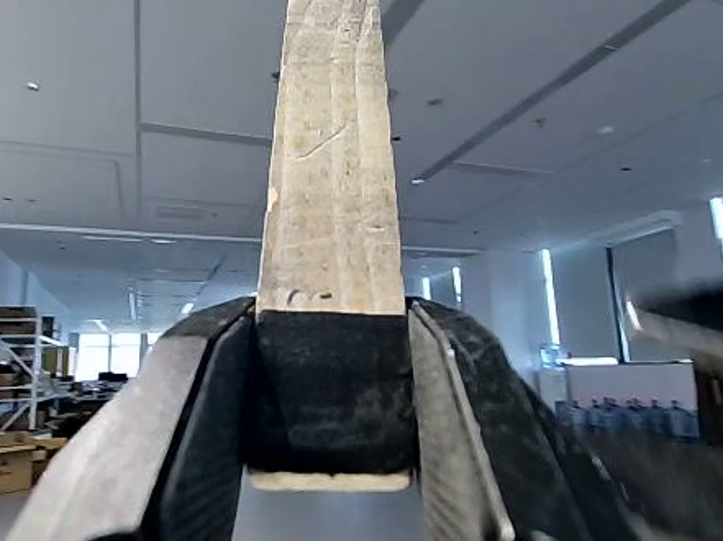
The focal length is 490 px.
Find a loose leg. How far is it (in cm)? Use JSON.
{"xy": [330, 146], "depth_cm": 12.5}
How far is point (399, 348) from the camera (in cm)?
9.2
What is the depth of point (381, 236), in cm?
11.1
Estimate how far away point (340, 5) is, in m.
0.16
